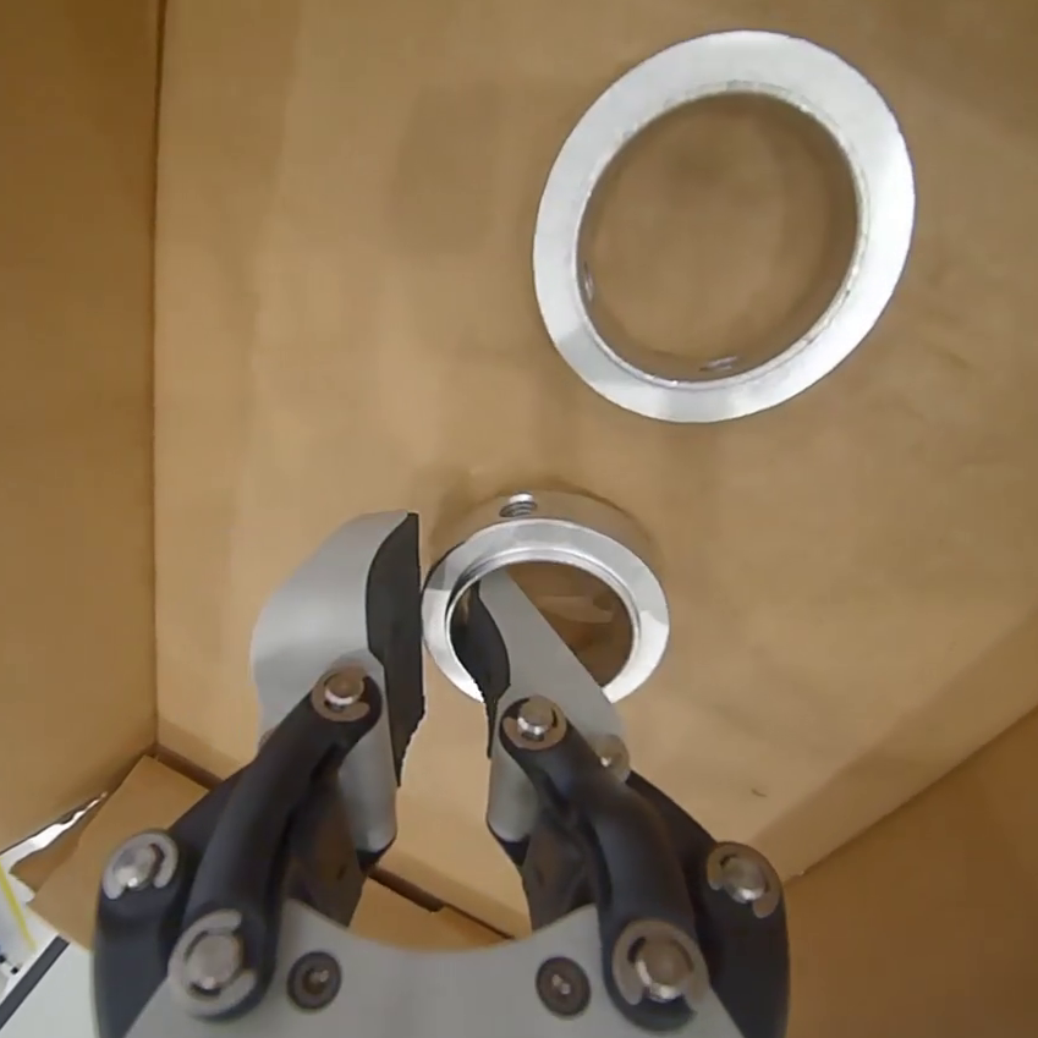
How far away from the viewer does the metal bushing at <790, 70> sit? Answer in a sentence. The distance from the camera to the metal bushing at <790, 70> is 6.6 centimeters.
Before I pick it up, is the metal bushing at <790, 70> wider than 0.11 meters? Nope.
